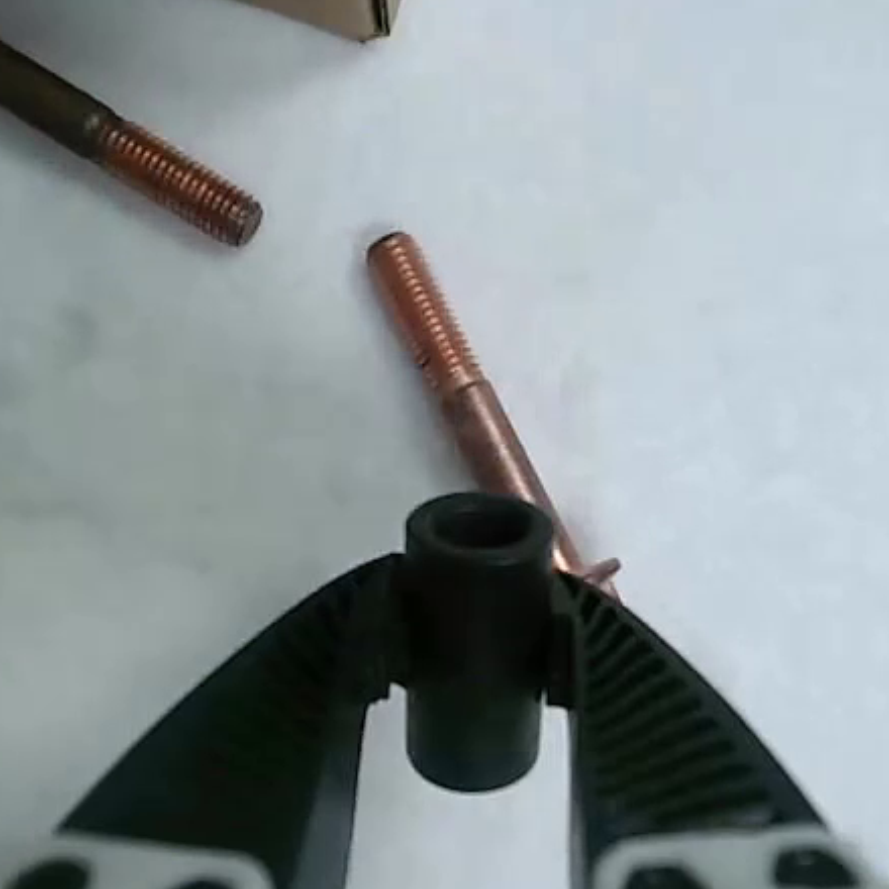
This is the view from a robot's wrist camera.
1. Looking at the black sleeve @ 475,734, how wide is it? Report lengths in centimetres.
1.9 centimetres
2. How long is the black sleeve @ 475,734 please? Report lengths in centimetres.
4.2 centimetres
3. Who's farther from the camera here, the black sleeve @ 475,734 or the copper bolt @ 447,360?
the copper bolt
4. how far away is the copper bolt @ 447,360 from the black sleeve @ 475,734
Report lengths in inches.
2.4 inches
